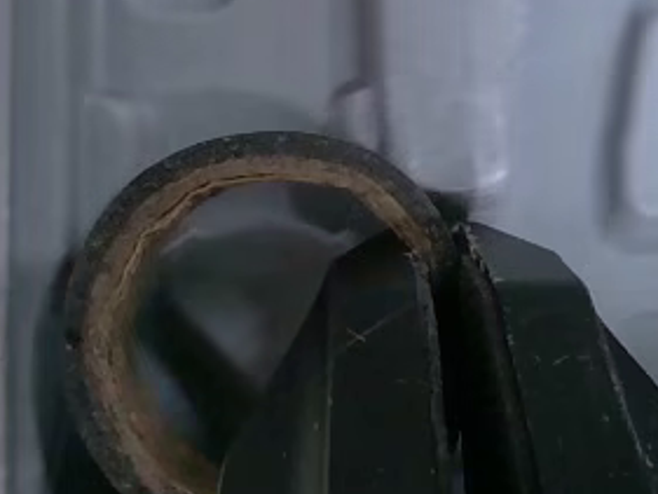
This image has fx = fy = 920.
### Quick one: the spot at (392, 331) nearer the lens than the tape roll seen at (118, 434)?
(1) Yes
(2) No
1

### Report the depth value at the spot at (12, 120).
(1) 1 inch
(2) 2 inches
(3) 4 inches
3

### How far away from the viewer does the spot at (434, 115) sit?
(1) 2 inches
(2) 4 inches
2

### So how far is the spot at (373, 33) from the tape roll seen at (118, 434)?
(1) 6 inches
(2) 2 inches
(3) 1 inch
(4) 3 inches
2

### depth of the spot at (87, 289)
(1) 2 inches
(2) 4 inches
2

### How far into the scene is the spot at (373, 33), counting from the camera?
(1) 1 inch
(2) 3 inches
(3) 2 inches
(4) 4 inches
4

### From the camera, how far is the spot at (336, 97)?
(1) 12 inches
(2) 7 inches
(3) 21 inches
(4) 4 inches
4

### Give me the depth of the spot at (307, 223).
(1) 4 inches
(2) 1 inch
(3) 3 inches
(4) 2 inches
1

